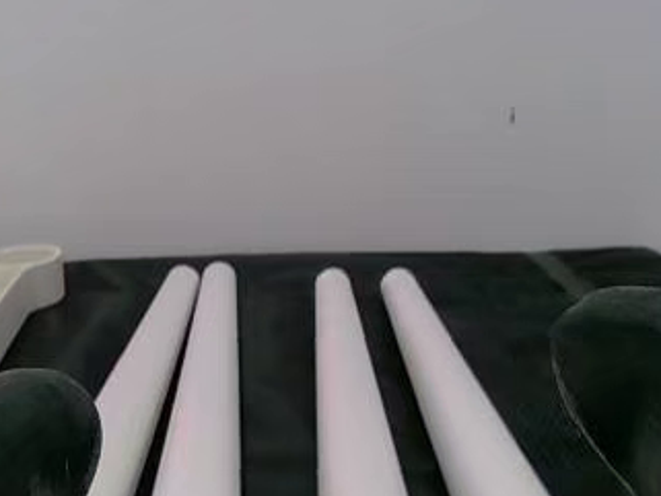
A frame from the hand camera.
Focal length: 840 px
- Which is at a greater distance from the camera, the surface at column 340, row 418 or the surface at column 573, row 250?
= surface at column 573, row 250
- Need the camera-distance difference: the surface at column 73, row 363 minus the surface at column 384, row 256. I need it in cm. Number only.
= -19.2
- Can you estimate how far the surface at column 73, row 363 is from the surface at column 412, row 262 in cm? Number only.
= 28.7
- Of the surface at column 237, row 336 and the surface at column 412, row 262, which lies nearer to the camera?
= surface at column 237, row 336
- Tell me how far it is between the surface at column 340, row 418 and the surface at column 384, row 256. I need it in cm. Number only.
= 32.2
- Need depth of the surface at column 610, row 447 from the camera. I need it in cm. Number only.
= 9.5
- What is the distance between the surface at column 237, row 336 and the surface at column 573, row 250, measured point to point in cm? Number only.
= 31.4
